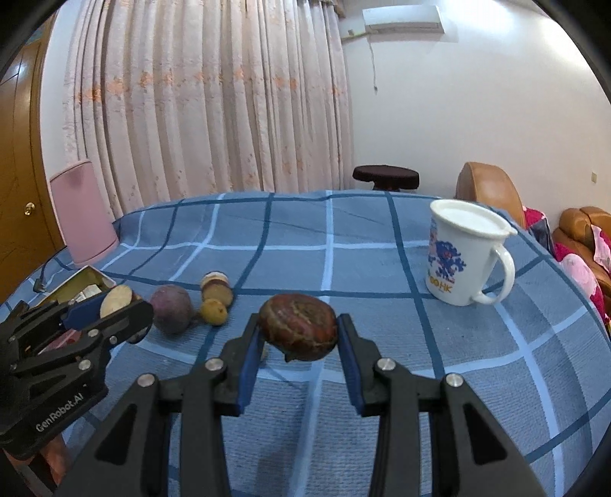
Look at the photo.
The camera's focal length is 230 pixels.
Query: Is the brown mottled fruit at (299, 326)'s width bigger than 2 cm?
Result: yes
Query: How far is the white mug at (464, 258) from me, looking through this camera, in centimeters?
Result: roughly 18.5 cm
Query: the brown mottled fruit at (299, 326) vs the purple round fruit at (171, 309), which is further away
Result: the purple round fruit
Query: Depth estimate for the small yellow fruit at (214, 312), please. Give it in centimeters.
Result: roughly 21.5 cm
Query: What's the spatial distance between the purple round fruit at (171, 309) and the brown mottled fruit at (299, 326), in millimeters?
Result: roughly 154 mm
